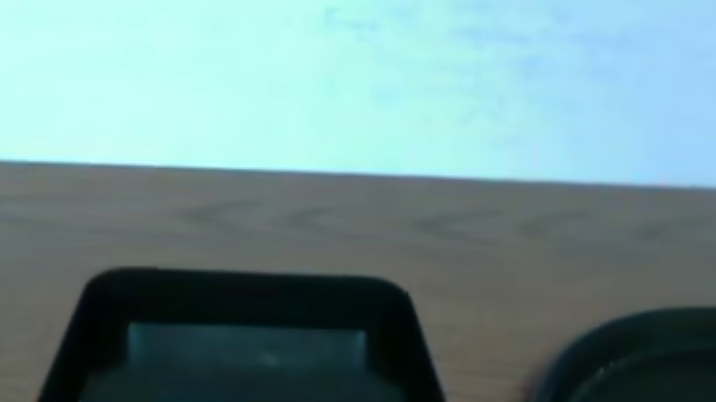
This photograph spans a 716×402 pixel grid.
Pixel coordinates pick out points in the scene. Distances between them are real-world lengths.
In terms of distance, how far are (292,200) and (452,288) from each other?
170mm

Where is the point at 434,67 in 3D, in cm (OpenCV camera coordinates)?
(6.5, -11.6, 58.0)

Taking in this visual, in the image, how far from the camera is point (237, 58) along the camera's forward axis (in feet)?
1.79

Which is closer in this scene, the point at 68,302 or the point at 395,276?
the point at 68,302

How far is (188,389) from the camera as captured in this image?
0.33 meters

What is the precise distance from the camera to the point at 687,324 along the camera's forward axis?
0.43 m

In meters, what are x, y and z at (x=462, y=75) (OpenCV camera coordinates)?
(0.090, -0.110, 0.588)

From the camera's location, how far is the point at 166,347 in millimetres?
354

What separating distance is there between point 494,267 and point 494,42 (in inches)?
8.12

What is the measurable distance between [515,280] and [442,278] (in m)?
0.05

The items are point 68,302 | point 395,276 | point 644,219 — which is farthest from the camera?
point 644,219

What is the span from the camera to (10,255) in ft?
1.41

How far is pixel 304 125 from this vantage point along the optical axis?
58.5 cm

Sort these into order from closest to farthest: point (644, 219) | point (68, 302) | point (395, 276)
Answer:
point (68, 302), point (395, 276), point (644, 219)

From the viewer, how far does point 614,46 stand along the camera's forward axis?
0.60 meters

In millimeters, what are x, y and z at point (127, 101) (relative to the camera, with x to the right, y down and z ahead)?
(-202, -87, 548)

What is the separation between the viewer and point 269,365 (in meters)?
0.36

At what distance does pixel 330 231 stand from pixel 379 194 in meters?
0.09

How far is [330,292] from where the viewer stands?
1.214 ft

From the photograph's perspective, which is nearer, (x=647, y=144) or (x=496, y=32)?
(x=496, y=32)

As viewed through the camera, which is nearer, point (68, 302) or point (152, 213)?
point (68, 302)

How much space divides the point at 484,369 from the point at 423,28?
0.30 meters

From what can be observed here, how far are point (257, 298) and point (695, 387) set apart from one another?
261 mm
